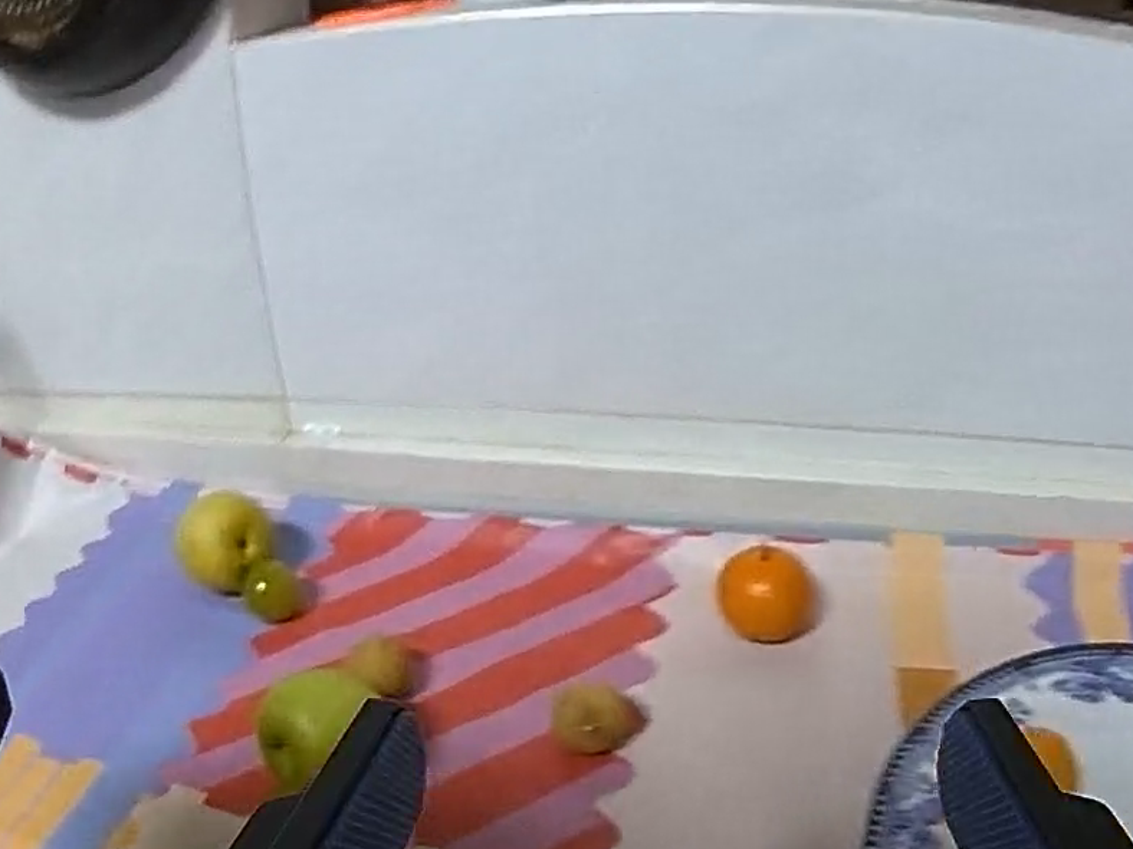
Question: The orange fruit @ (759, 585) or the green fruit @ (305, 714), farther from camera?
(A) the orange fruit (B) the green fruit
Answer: A

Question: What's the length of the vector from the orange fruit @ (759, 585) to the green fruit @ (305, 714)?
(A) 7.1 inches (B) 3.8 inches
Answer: A

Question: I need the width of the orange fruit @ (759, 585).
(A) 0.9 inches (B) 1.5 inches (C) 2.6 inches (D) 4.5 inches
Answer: B

